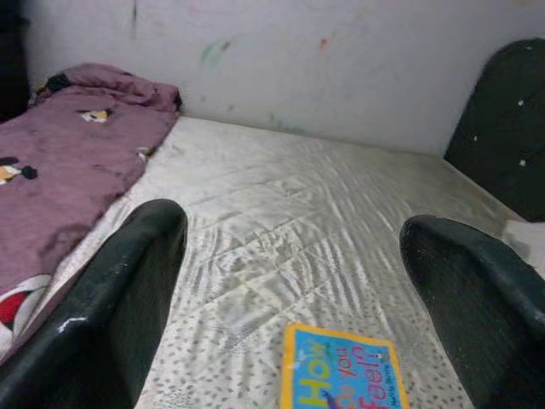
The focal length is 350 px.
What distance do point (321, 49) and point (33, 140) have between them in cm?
101.2

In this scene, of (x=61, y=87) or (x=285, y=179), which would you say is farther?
(x=61, y=87)

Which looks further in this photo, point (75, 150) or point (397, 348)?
point (75, 150)

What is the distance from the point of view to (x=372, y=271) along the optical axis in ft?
2.411

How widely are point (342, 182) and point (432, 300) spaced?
3.435 ft

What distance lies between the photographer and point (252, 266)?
0.680 metres

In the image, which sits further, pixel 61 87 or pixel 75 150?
pixel 61 87

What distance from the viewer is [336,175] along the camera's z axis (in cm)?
115.8

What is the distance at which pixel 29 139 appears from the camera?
0.915 metres

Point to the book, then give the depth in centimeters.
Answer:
(341, 378), 49.2 centimeters

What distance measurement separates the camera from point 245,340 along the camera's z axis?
52.7 cm

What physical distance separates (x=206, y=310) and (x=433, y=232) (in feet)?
1.728

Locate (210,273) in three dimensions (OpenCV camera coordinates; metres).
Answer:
(-0.118, 0.130, 0.638)

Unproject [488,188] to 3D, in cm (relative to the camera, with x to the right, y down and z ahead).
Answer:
(79.4, -5.3, 129.3)

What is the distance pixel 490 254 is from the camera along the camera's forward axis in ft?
0.234

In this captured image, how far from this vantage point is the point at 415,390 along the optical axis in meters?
0.504

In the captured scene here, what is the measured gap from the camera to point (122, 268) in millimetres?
65

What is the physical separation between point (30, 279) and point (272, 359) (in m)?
0.373
